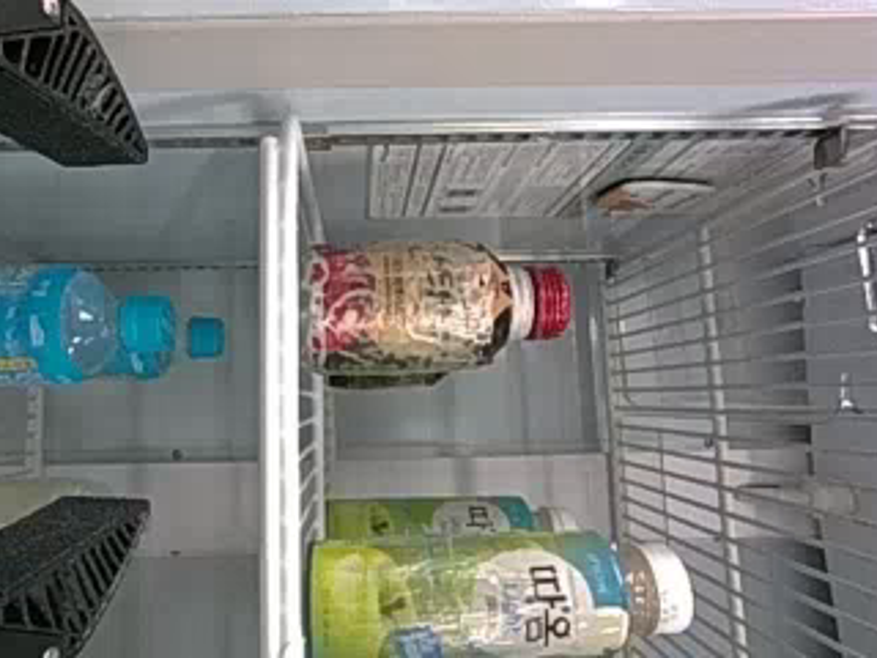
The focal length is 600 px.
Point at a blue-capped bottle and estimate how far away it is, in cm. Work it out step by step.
Location: (23, 324)
Edges: (16, 267), (16, 382)
Size in the image = 382 - 267 = 115 px
Actual size ≈ 6.0 cm
Distance = focal length × actual size / size in the image = 600 × 6.0 / 115 = 31.3 cm
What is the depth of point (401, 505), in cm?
42.0
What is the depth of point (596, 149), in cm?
32.4
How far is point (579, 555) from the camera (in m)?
0.271
